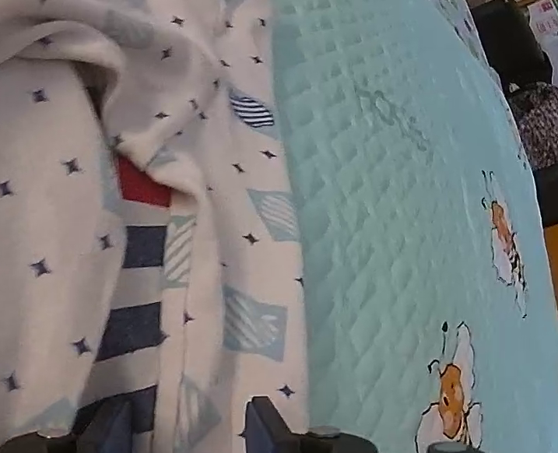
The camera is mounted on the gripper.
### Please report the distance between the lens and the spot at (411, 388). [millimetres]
313 millimetres

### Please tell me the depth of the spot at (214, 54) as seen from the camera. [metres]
0.247 metres

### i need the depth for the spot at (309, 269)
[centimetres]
26.0 centimetres

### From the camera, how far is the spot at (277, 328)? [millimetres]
203 millimetres

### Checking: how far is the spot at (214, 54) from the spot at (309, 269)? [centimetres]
10.4 centimetres

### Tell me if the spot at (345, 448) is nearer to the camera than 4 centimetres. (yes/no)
no

